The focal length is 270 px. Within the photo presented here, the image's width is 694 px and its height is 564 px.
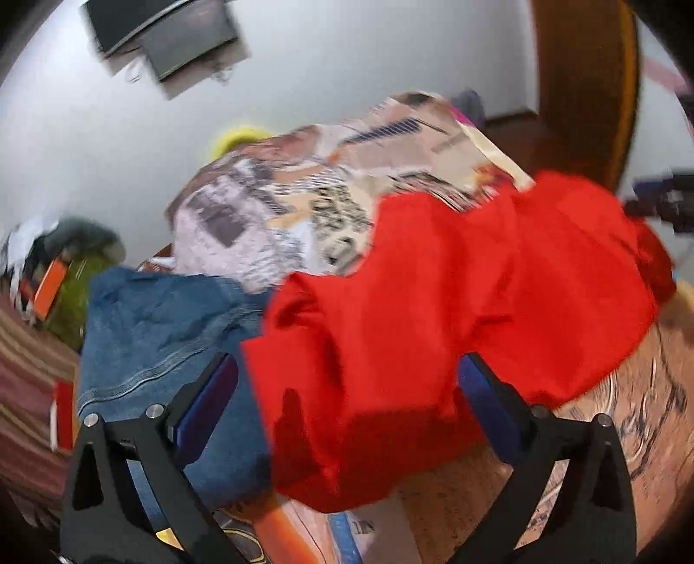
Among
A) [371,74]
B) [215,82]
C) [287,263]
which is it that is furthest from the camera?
[371,74]

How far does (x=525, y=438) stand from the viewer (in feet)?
0.181

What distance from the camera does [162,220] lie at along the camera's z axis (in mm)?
1142

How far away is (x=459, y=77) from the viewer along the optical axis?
116.0 centimetres

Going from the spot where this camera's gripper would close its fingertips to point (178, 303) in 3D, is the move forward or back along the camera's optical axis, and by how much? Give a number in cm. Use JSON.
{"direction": "forward", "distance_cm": 9.4}

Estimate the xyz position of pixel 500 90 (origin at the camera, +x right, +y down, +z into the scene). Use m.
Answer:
(1.066, -1.323, 1.283)

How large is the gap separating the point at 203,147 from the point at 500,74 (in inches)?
74.73

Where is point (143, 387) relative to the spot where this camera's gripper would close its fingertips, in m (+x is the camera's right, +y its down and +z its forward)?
(-0.179, 0.060, 0.038)

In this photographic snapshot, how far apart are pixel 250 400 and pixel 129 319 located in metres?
0.162

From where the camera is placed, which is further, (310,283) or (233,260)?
(233,260)

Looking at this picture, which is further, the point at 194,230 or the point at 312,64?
the point at 312,64

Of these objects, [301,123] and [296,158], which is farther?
[301,123]

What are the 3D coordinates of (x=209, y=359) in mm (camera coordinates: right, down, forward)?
(-118, 67, 198)

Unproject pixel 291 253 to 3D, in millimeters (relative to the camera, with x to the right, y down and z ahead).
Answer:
(-82, -38, 380)

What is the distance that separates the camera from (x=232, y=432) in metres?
0.147

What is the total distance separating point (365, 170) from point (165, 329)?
434 mm

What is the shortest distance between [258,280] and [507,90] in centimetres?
207.3

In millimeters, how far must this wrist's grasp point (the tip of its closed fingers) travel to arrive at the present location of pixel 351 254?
197

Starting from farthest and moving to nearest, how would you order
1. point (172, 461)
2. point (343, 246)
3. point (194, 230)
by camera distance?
point (194, 230) > point (343, 246) > point (172, 461)

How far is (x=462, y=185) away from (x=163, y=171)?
4.191 ft

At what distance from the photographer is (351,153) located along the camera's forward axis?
0.498m

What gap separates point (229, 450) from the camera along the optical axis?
0.447 ft

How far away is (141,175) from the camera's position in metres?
0.933

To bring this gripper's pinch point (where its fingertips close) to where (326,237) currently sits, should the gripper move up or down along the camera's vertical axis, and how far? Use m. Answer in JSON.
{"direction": "up", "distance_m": 0.091}

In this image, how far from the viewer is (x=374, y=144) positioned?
50.8cm

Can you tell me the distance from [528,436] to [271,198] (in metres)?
0.488

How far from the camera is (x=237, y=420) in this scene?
0.509 ft
